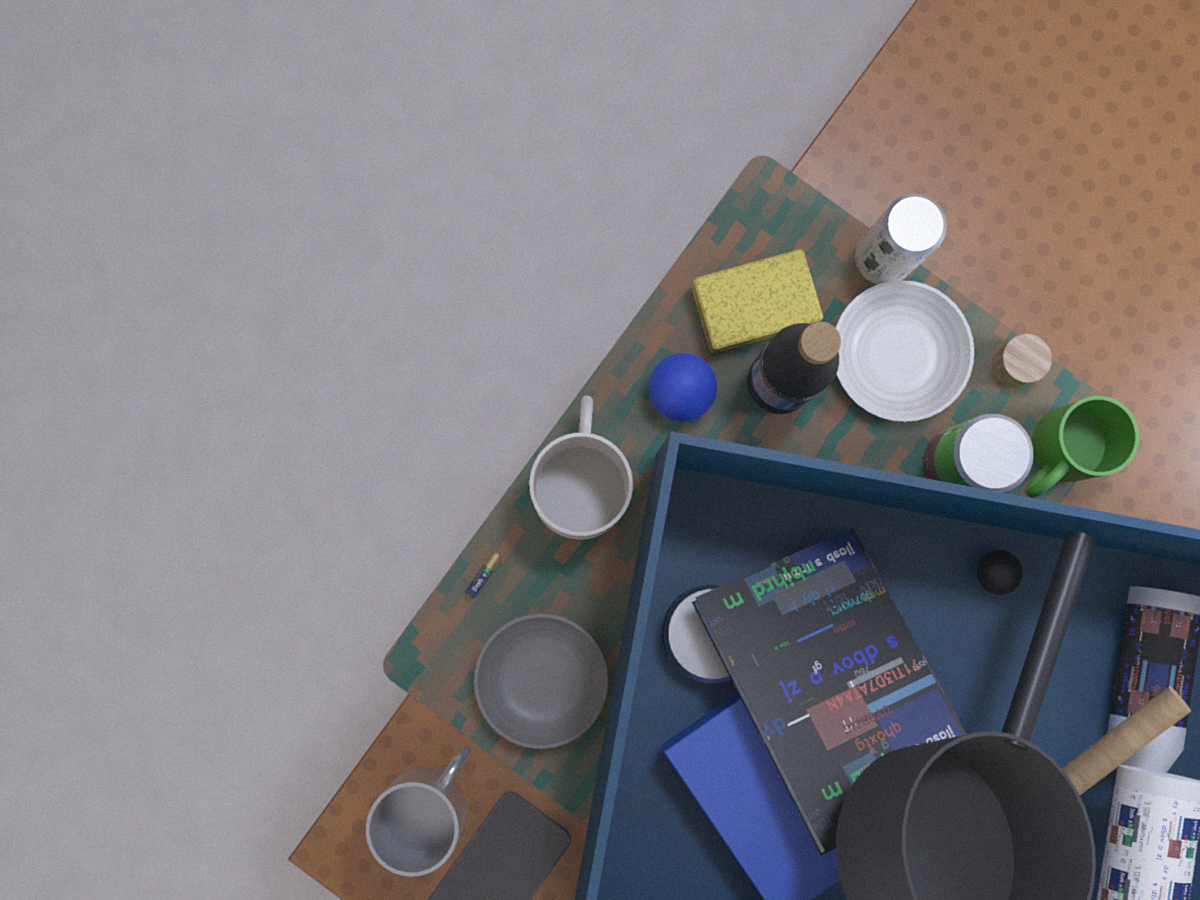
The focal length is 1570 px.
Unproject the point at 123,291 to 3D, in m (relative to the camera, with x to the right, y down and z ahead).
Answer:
(-0.701, -0.233, 2.304)

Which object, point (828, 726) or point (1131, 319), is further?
point (1131, 319)

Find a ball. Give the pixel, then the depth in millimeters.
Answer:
(999,572), 1360 millimeters

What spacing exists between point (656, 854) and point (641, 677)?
0.506ft

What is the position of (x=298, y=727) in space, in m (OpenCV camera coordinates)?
(-0.434, 0.399, 2.254)

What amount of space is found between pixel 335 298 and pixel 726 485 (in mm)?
1069

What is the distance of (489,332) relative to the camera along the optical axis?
2309 mm

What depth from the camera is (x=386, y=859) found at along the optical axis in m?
1.279

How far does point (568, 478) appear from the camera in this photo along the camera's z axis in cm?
139.7

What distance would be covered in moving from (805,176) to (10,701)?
1453 millimetres

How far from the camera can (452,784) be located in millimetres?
1347

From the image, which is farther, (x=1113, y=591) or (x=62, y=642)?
(x=62, y=642)

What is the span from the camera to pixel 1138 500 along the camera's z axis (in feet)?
4.628

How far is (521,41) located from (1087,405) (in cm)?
125.3

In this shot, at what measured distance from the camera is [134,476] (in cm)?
228.0

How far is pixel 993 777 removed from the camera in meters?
1.248

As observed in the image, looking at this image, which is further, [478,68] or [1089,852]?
[478,68]

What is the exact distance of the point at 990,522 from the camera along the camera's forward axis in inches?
53.87
